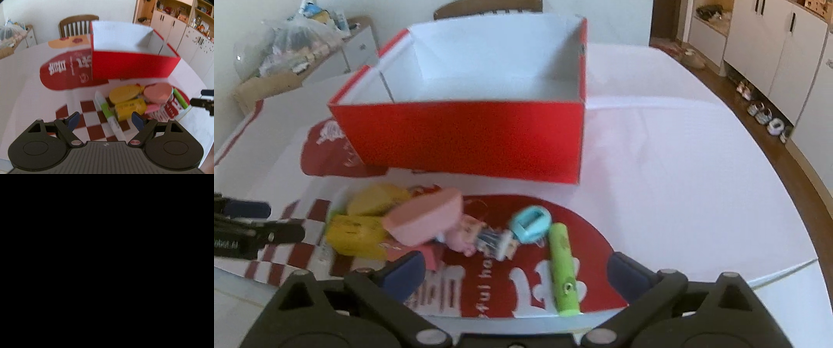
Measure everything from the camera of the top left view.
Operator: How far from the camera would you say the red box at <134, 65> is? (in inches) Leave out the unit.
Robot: 9.9
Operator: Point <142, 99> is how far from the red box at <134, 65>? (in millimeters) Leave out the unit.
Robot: 93
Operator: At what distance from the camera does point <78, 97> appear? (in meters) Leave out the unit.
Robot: 0.242
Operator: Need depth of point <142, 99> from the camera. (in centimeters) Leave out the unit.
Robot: 22.2
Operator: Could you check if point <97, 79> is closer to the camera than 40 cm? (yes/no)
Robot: yes
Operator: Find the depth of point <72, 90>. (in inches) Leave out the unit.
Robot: 10.0
